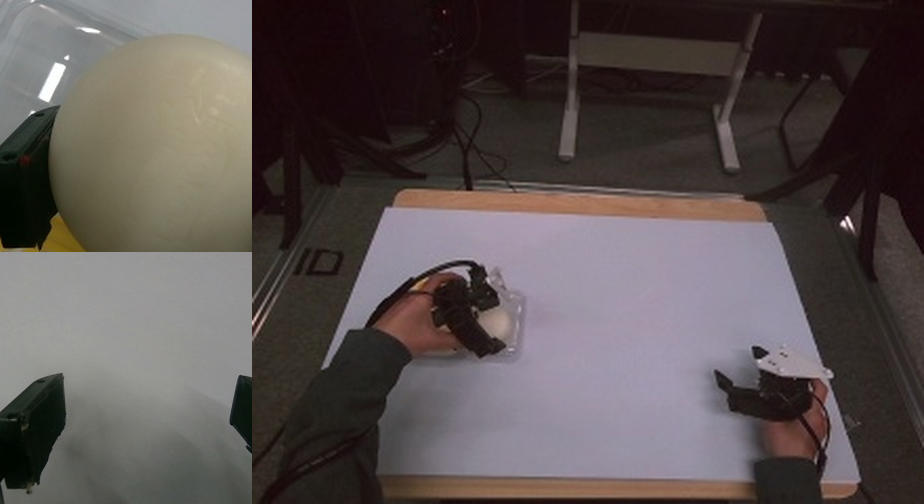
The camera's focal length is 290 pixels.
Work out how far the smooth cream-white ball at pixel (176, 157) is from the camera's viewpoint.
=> 2.6 inches.
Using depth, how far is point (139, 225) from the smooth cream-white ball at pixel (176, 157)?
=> 0.7 inches.
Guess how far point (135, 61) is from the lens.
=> 2.8 inches.
